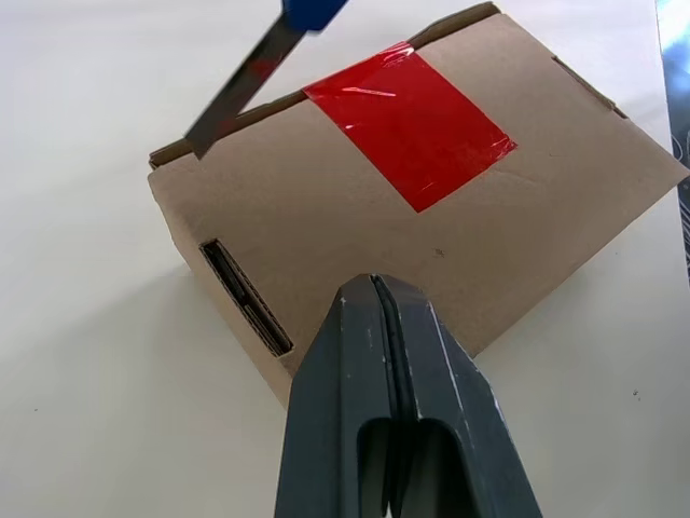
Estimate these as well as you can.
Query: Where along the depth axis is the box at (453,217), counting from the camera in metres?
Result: 0.12m
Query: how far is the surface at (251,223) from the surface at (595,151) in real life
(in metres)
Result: 0.11m
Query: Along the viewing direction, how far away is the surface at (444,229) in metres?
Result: 0.12m
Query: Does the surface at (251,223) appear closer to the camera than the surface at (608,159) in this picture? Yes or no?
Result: yes
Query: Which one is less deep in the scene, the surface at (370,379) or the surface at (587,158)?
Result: the surface at (370,379)
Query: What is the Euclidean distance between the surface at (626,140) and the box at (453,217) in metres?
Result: 0.07m
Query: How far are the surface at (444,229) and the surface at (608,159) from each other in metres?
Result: 0.06m
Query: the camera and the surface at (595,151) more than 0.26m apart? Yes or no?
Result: no
